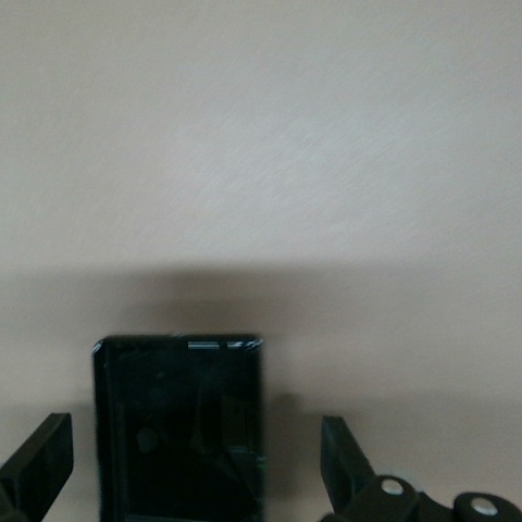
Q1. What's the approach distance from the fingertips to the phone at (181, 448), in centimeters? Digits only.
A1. 0.6

